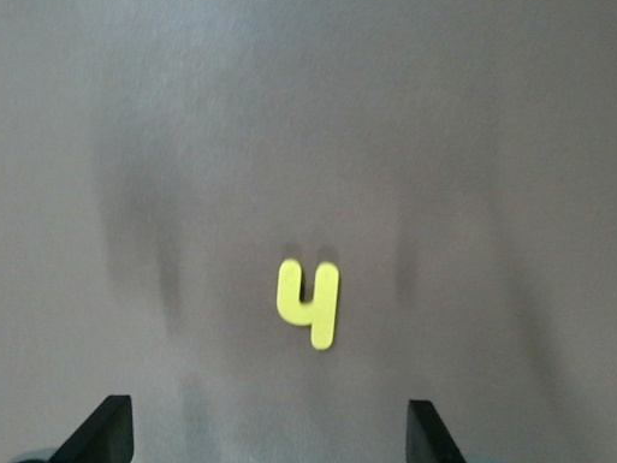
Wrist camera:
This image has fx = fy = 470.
Question: Depth reading at the point at (325, 82)?
Answer: 179 millimetres

Question: Depth reading at the point at (546, 209)?
Answer: 185 millimetres

Question: Depth reading at the point at (510, 146)?
Answer: 183 millimetres

